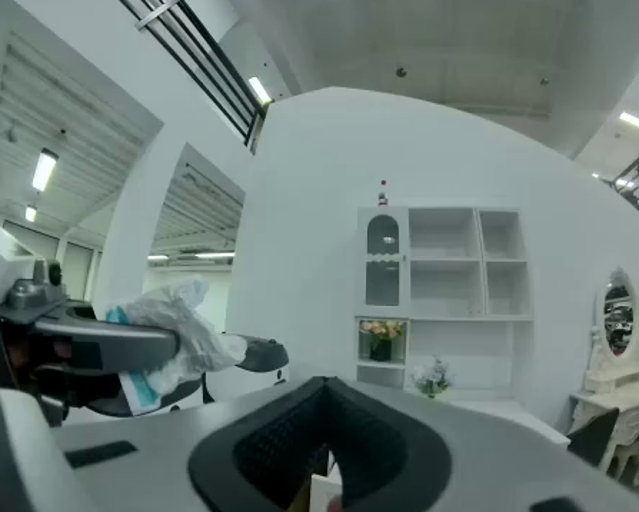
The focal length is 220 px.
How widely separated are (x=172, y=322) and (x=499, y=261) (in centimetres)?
135.3

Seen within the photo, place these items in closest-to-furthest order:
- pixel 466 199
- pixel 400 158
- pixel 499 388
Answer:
pixel 499 388, pixel 466 199, pixel 400 158

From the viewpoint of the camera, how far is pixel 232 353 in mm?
161

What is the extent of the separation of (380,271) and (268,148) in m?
1.833

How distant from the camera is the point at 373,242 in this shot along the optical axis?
1.218 metres

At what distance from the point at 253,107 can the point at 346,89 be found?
1209 mm

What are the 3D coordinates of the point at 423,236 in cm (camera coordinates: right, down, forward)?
(69.9, -13.7, 136.1)

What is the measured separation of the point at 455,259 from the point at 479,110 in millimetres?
4462

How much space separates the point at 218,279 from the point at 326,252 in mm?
3847

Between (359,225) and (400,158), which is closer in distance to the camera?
(359,225)

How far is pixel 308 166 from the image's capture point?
1882 mm

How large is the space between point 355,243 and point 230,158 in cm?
141.2

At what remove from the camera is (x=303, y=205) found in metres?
1.776

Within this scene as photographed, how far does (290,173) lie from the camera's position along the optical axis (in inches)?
76.05

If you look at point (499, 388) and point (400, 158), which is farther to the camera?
point (400, 158)

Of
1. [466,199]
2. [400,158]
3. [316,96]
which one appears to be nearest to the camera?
[466,199]

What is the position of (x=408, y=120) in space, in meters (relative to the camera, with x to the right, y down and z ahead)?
(0.773, -1.212, 1.681)

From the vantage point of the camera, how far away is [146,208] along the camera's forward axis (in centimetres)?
113.3

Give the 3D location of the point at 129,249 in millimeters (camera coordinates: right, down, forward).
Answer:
(-1107, -56, 1030)

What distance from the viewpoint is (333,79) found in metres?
3.631

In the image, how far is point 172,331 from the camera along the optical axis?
0.145 metres

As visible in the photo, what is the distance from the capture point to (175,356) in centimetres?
14.2

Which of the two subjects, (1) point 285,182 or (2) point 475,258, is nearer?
(2) point 475,258
